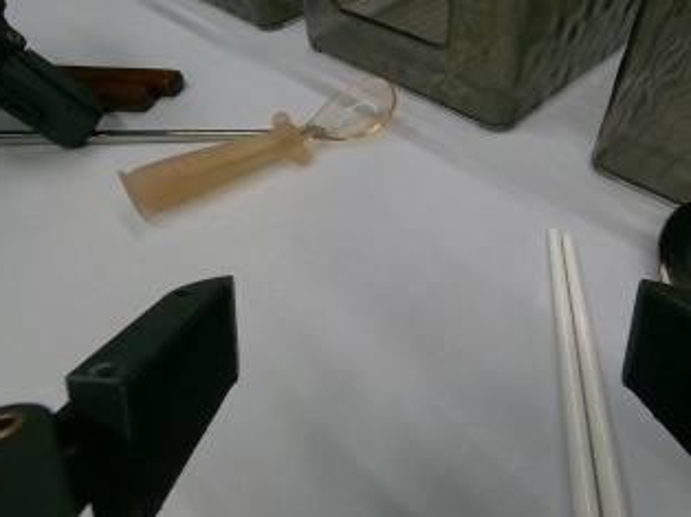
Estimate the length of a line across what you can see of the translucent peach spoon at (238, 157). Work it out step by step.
Actual size ≈ 13.8 cm
Edge pixels: (131, 199), (394, 98)
Size in pixels = √((394 − 131)² + (199 − 98)²) = 282 px
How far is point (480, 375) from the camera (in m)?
0.148
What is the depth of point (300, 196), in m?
0.207
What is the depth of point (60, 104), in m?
0.226
